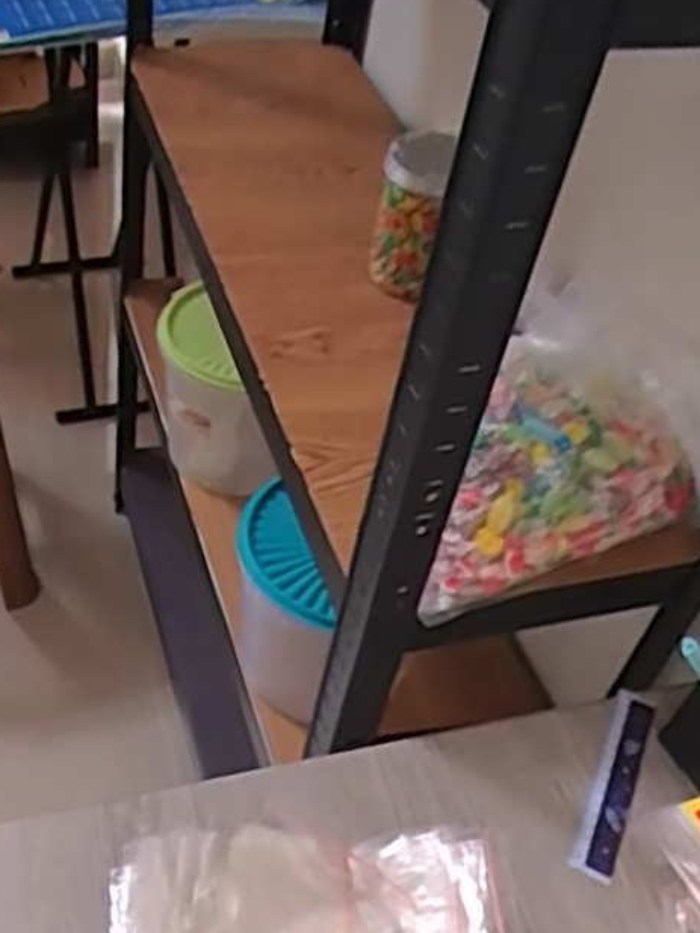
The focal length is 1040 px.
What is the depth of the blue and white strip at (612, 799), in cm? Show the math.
Edge pixels: (640, 695), (589, 876)
True size ≈ 13.6 cm
Apparent size = √((640 − 589)² + (876 − 695)²) = 188 px
Depth = focal length × true size / apparent size = 1040 × 13.6 / 188 = 75.2 cm
